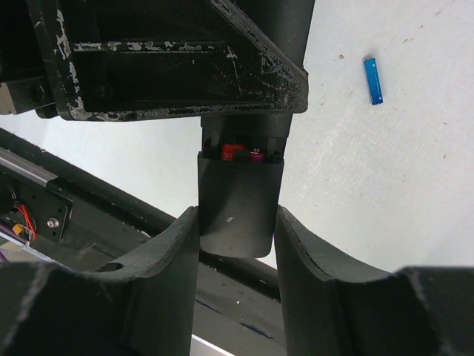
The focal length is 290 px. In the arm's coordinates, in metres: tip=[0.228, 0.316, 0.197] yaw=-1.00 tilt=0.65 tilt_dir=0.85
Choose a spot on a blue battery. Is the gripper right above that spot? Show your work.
Blue battery: pixel (369, 63)
Going straight down, the gripper lands at: (237, 212)
Offset right in the image ≈ 0.089 m
Offset up in the image ≈ 0.089 m
Image right, in the arm's axes = (cos(yaw), sin(yaw)) = (cos(-1.00), sin(-1.00)) = (0.540, -0.841)
Image up, in the arm's axes = (-sin(yaw), cos(yaw)) = (0.841, 0.540)
Move = offset right × image right + offset up × image up = 0.089 × (0.540, -0.841) + 0.089 × (0.841, 0.540) = (0.123, -0.027) m
Goal = tip + move = (0.228, 0.316) + (0.123, -0.027) = (0.351, 0.289) m
Distance to move = √(0.123² + (-0.027)²) = 0.126 m
Lined up (within 0.02 m)? 0.126 ≥ 0.02, so no
